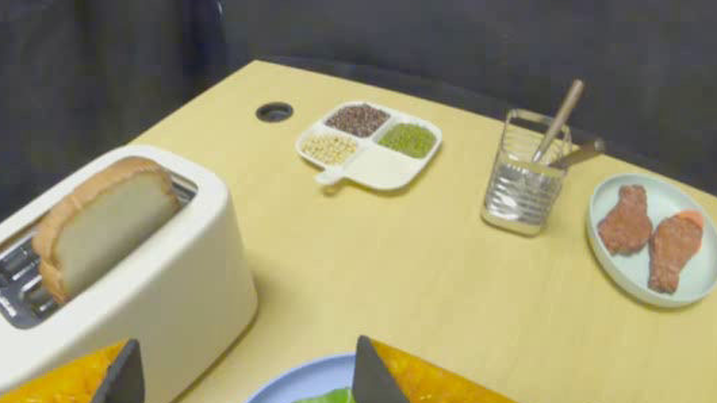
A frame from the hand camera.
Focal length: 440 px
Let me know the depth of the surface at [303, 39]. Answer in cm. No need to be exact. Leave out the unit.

76

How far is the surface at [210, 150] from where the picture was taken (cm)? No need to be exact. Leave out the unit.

55

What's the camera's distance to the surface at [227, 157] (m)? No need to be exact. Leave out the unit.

0.55

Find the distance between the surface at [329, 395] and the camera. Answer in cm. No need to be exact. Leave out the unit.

30

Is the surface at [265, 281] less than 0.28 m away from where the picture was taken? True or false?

False

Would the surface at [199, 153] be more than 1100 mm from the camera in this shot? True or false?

False

